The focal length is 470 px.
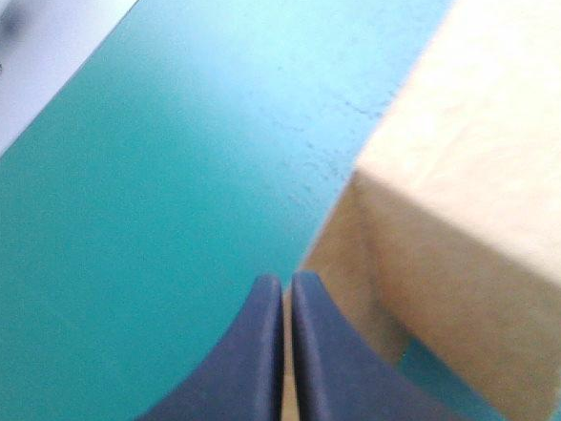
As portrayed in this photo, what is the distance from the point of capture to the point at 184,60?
45.5 cm

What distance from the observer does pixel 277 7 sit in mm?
425

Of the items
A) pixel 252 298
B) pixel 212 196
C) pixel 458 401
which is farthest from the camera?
pixel 212 196

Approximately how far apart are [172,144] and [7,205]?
8.18 inches

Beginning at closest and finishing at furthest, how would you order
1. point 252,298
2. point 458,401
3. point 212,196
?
point 252,298 < point 458,401 < point 212,196

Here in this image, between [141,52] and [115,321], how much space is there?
0.265m

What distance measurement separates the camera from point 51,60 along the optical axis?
520 mm

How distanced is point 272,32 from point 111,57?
0.182 m

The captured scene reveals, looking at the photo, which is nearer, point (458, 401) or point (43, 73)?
point (458, 401)

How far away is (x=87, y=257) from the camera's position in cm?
46.2

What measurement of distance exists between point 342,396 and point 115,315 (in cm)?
41.0

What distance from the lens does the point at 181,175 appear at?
0.439 meters

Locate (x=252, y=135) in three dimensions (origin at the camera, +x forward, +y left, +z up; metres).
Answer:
(0.418, 0.025, 0.067)

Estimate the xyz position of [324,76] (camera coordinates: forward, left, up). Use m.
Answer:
(0.400, -0.038, 0.115)

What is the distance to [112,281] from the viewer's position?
447 mm

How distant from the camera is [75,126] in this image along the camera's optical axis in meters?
0.494

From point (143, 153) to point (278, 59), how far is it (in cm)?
15.9

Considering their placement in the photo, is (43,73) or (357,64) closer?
(357,64)

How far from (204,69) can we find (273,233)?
0.174 metres

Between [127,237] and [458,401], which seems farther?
[127,237]

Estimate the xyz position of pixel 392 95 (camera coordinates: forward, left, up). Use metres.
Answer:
(0.376, -0.090, 0.092)

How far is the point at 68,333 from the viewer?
1.491 ft

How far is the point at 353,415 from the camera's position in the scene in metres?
0.063
